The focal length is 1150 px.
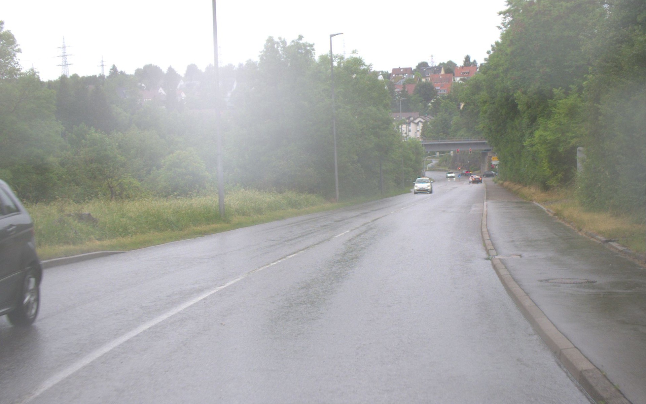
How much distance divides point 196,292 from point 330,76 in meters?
54.2

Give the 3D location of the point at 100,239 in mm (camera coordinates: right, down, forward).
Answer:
(-4972, 929, 25958)

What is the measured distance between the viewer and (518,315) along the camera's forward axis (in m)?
12.7

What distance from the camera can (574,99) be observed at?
175 feet

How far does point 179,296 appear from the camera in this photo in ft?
48.9

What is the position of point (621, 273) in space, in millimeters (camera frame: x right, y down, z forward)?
(4333, 1074, 16592)

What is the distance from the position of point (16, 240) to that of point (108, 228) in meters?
16.4

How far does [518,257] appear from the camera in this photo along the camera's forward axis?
20587 mm

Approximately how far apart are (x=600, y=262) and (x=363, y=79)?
59.5 meters

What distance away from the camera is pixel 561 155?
55.1 meters

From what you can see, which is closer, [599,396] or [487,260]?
[599,396]

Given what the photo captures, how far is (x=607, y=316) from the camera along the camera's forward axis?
37.7 feet

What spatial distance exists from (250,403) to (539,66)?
52350 millimetres

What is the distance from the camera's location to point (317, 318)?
12.5m

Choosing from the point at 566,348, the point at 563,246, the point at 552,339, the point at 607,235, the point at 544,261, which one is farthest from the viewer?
the point at 607,235

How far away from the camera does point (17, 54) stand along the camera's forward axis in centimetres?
6283

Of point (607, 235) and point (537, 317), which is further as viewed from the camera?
point (607, 235)

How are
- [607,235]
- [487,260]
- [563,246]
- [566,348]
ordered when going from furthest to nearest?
[607,235] > [563,246] > [487,260] > [566,348]

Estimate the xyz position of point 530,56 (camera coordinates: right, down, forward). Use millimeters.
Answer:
(10814, -7281, 59553)

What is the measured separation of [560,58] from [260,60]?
19.5 meters

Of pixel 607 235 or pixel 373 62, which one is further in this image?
pixel 373 62

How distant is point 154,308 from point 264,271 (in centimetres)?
531

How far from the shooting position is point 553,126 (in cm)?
5472
